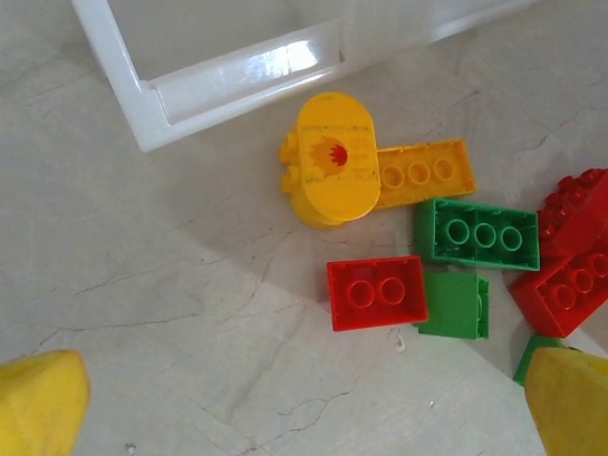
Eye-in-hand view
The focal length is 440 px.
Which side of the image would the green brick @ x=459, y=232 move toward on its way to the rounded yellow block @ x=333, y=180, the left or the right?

left

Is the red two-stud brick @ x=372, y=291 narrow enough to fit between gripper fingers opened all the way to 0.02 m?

no

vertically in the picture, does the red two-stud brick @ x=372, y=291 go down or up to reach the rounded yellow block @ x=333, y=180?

up

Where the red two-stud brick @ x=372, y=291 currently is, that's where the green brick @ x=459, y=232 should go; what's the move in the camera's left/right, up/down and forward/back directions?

0.049 m to the left; 0.027 m down; 0.022 m back

